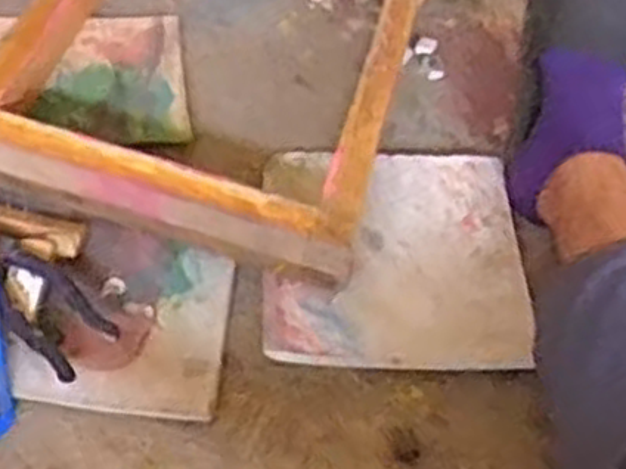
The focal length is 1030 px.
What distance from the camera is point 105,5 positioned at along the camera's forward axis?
3.561 feet

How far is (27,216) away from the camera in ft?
2.774

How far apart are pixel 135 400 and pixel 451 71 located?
0.502 metres

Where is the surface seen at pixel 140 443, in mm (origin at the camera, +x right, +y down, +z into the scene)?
(-131, 160, 788)

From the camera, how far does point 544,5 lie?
97.5 cm

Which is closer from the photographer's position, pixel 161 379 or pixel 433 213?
pixel 161 379

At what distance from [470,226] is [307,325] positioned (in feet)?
0.617

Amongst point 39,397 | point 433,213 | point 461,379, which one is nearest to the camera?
point 39,397

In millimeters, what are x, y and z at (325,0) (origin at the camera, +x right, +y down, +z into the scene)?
(14, -257, 1132)

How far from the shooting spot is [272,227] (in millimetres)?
837

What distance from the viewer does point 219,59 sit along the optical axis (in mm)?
1055

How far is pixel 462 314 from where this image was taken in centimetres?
89.7

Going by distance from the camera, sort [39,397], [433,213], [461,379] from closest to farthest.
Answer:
[39,397] < [461,379] < [433,213]

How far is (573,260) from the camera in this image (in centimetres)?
85.4

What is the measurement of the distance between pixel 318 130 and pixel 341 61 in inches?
4.81

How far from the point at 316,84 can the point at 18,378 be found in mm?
438

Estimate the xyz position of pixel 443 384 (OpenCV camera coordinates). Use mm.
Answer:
(104, 121, 866)

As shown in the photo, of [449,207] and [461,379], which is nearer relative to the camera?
[461,379]

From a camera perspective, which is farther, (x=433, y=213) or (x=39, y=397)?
(x=433, y=213)

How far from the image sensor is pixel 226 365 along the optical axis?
2.729 feet

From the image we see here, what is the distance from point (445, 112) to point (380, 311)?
0.882 ft

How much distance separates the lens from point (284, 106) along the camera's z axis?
3.347 ft

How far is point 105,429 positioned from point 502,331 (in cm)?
33.8
